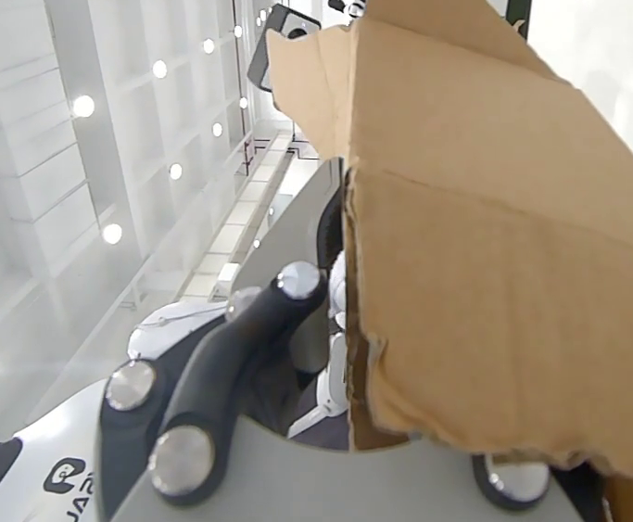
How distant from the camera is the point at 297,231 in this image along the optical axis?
9.9 cm

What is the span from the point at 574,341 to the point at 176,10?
7093 millimetres

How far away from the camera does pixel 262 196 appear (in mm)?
6911

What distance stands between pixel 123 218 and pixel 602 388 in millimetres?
6199

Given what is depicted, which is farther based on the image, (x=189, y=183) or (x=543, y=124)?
(x=189, y=183)

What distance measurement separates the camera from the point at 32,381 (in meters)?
4.883

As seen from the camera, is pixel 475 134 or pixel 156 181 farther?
pixel 156 181

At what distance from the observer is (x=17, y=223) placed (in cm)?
462.3

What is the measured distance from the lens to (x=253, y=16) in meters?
6.655

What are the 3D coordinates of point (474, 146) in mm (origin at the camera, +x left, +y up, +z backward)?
(-32, 24, -87)

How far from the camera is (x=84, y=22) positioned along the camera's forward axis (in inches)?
177.05

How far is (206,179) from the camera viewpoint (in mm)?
7062

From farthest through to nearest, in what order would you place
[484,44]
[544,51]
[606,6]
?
[544,51]
[606,6]
[484,44]

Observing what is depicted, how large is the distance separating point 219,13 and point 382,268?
7849 mm

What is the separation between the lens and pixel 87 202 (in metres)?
5.235

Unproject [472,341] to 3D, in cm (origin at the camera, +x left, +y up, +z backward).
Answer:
(-2.3, -1.2, -6.9)

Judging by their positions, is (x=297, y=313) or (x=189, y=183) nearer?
(x=297, y=313)

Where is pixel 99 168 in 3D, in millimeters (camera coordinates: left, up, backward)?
(2610, 1117, -5368)

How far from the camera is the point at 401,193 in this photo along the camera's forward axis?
7.8cm

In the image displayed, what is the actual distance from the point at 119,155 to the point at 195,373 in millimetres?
5909

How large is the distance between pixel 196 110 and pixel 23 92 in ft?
9.147

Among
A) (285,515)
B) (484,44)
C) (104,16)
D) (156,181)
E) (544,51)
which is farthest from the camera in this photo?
(156,181)

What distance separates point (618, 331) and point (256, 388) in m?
0.062
